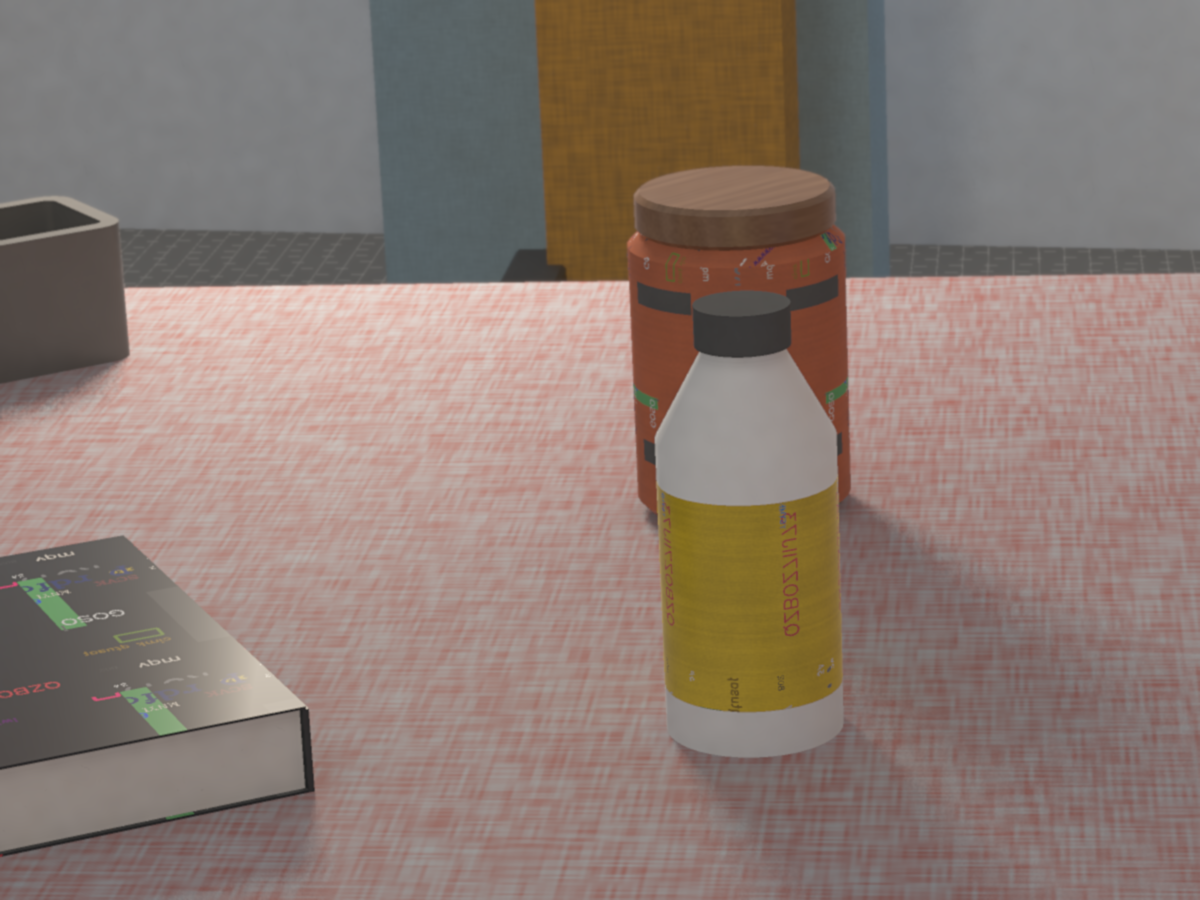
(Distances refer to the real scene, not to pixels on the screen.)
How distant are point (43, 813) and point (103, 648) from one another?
0.092 m

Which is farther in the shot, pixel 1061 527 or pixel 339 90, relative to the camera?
pixel 339 90

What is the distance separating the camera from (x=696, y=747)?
111.8 centimetres

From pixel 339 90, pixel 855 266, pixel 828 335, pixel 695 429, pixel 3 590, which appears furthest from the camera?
pixel 339 90

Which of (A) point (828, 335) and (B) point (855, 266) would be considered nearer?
(A) point (828, 335)

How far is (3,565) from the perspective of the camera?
4.038 feet

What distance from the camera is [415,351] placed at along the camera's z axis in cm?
157.2

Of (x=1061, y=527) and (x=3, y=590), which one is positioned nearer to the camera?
(x=3, y=590)

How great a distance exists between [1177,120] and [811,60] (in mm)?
890

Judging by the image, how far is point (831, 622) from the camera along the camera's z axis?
1.113 m

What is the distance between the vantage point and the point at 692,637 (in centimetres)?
110.7

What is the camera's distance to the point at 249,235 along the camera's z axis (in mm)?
4894

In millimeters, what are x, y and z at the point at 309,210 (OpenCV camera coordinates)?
(-395, -326, 4887)

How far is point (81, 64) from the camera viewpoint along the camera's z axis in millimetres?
4906

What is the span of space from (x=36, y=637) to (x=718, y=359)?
0.245 m

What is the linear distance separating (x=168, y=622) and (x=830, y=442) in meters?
0.230

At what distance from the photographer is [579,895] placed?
101.9cm

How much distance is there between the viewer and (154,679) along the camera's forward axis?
1119mm

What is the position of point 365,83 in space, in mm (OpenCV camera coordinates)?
(-314, -491, 4812)

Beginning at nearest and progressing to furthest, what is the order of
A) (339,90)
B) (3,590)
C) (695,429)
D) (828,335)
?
1. (695,429)
2. (3,590)
3. (828,335)
4. (339,90)

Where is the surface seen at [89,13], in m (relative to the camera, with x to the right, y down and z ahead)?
(-0.694, -0.593, 4.881)

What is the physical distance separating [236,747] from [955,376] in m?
0.500
